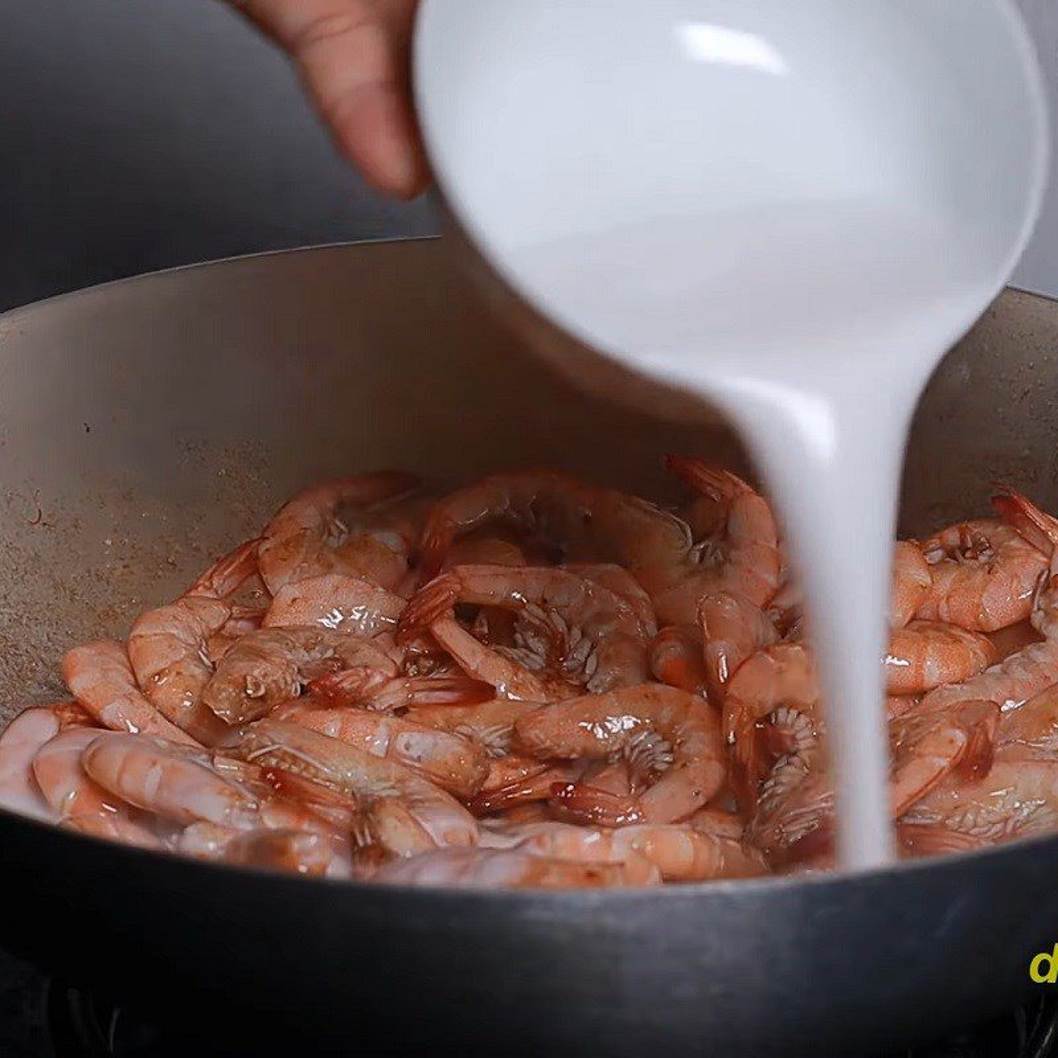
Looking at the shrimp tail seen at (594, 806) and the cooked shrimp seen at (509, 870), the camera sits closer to the cooked shrimp.
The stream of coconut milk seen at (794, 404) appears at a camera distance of 558 mm.
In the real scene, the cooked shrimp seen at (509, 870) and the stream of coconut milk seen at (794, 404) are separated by 129 mm, point to point.
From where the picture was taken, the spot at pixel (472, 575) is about 758 mm away.
